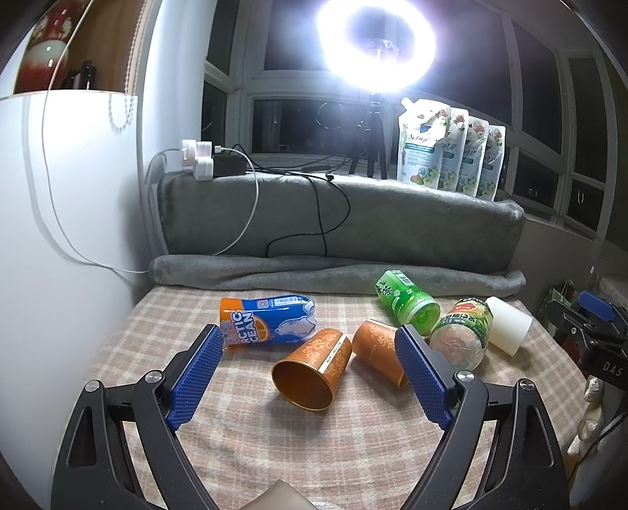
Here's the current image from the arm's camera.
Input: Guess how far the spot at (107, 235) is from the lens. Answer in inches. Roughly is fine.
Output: 13 inches
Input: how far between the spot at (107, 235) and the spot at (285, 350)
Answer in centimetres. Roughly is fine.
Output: 37 centimetres
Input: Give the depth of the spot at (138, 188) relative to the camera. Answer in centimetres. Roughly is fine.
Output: 40 centimetres
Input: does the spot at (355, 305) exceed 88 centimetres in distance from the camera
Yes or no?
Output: No
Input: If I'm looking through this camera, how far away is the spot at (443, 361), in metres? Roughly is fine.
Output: 0.08 metres
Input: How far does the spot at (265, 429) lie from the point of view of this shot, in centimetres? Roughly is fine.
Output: 20 centimetres
